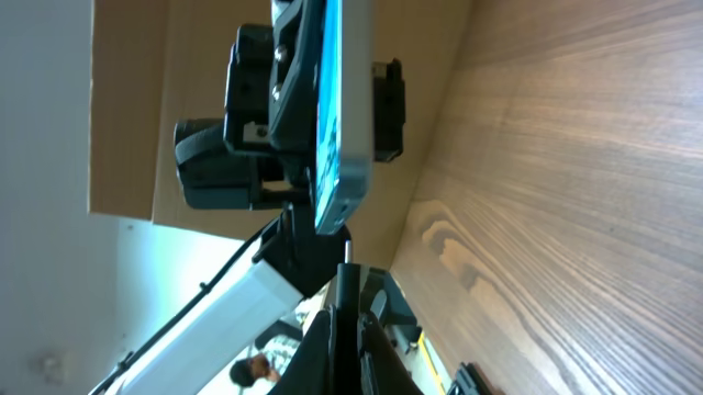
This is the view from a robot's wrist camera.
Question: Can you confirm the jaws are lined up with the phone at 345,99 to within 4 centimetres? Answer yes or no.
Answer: No.

